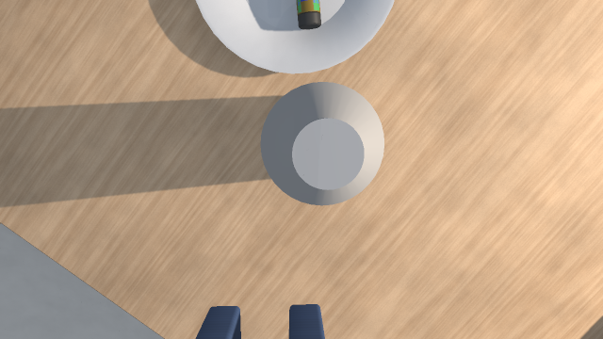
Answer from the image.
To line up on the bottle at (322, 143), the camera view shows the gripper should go up.
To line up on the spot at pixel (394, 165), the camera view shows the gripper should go up.
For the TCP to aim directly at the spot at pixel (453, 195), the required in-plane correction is 14.6 centimeters right and 0.3 centimeters up.
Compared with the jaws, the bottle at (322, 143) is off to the right.
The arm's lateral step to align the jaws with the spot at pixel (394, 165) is 9.4 centimeters right.
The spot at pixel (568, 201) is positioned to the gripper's right.
